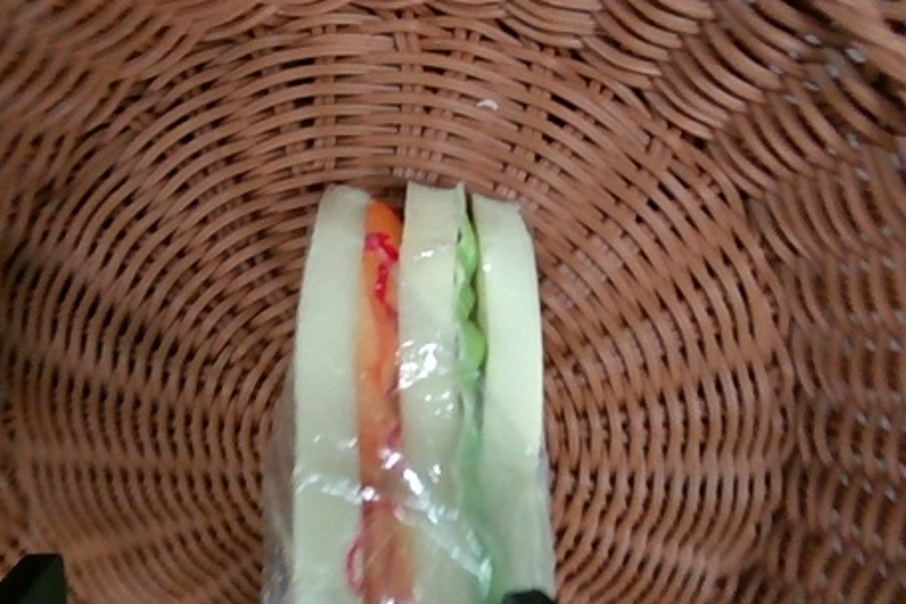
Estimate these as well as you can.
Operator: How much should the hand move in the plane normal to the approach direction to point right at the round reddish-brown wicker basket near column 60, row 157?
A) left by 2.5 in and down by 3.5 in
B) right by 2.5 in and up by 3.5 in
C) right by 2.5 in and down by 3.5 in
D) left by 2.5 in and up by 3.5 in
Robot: D
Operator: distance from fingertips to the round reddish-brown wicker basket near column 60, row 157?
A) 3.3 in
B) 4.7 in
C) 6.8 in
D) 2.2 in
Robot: B
